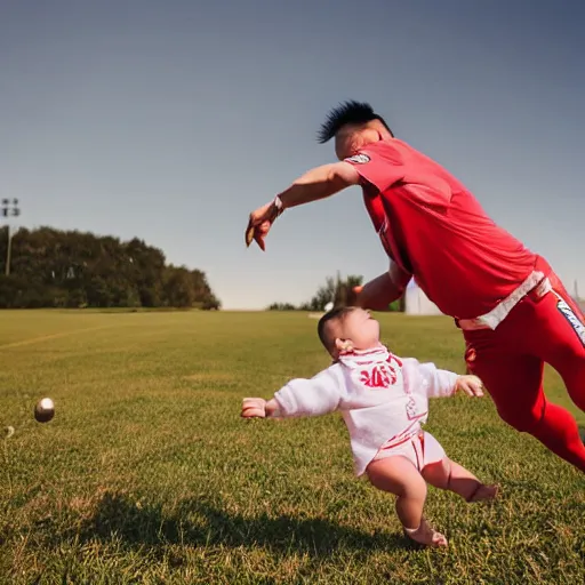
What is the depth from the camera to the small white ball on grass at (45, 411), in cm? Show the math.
Opposite edges: (44, 397), (44, 422)
Actual size across the line of sight: about 23.1 cm
Size in pixels = 422 - 397 = 25 px
Focal length: about 630 px
Distance = focal length * actual size / size in pixels = 630 * 23.1 / 25 = 582.1 cm
